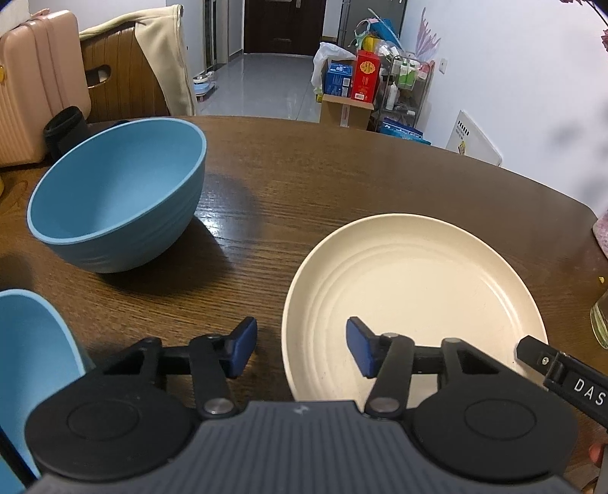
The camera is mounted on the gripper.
Going by depth from the camera, is the point at (507, 331) the nearer one relative to the point at (415, 27)? Yes or no? -> Yes
Can you estimate how far the point at (405, 91) is from the point at (111, 157)? Use mm. -> 1742
how far away is the point at (107, 253) from the camera in this shot
Use mm. -> 135
How far apart, point to point, are the point at (507, 331) and the point at (415, 27)? Use mm. -> 2363
is the point at (111, 157) nearer to camera compared to the point at (405, 91)
Yes or no? -> Yes
